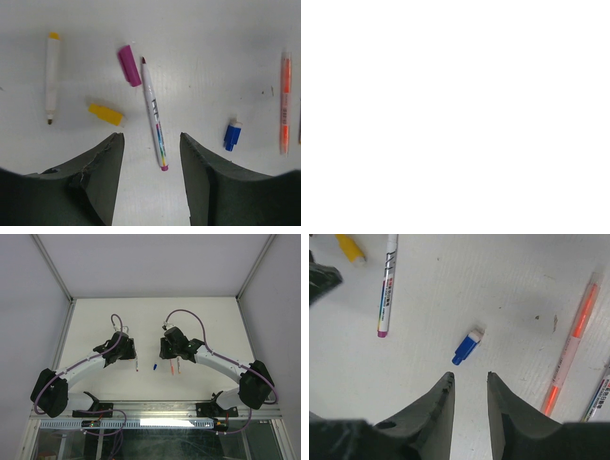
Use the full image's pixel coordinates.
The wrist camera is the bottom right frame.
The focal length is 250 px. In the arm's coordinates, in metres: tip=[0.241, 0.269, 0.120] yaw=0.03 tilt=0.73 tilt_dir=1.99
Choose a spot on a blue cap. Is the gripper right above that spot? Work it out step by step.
Blue cap: pixel (466, 348)
Going straight down, the gripper lands at: (505, 345)
Gap right in the picture ≈ -0.035 m
Gap up in the picture ≈ -0.003 m
Picture right, in the arm's axes = (cos(yaw), sin(yaw)) = (cos(0.03), sin(0.03)) = (1.000, 0.030)
Picture up, in the arm's axes = (-sin(yaw), cos(yaw)) = (-0.030, 1.000)
Move = gap right × picture right + gap up × picture up = -0.035 × (1.000, 0.030) + (-0.003) × (-0.030, 1.000) = (-0.035, -0.004) m
Goal = tip + move = (0.241, 0.269) + (-0.035, -0.004) = (0.206, 0.265) m
Length of the move = √((-0.035)² + (-0.004)²) = 0.035 m
Lined up (within 0.02 m)? 0.035 ≥ 0.02, so no
